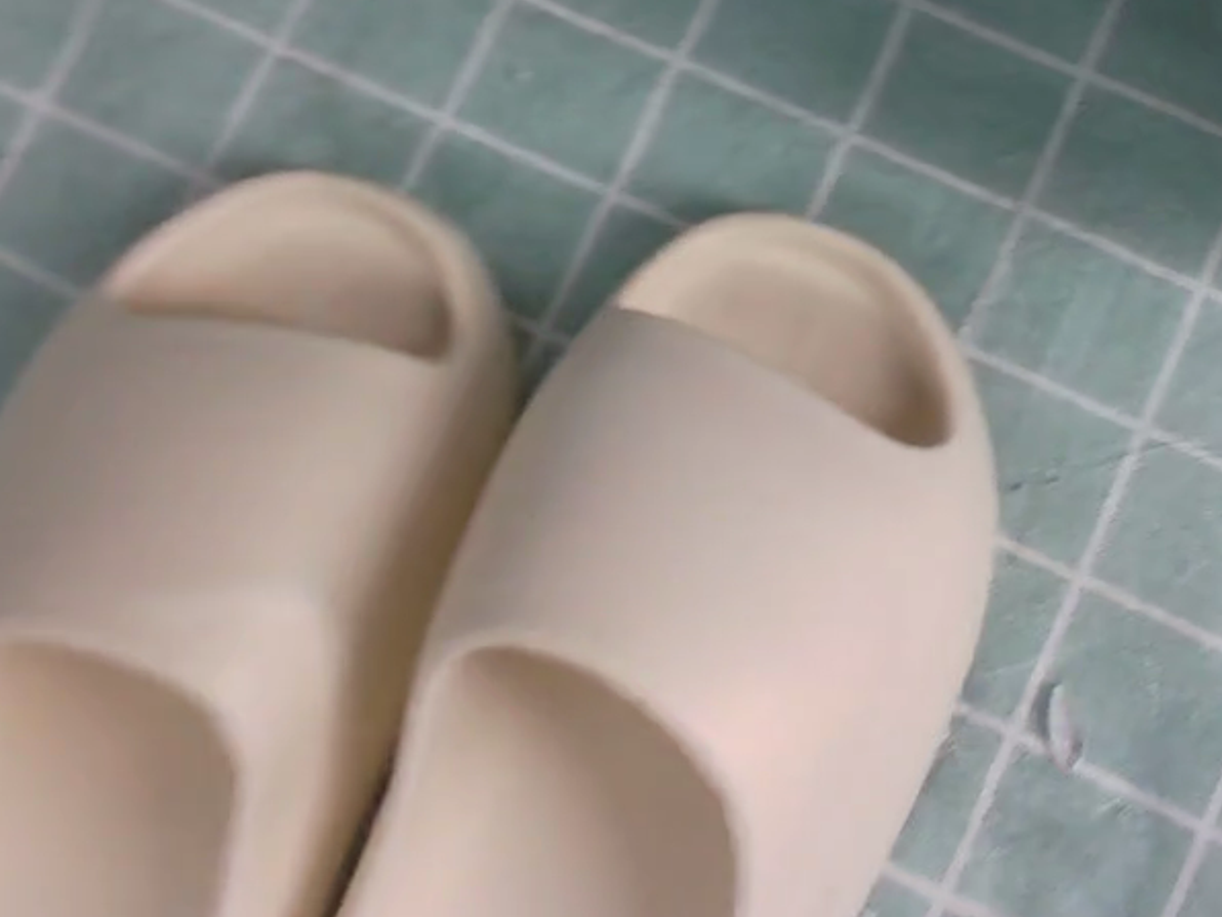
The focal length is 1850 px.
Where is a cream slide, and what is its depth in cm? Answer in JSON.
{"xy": [702, 639], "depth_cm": 36.5}
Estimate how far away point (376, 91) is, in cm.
47.7
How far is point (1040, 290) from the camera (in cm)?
45.7
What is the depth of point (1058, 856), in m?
0.43
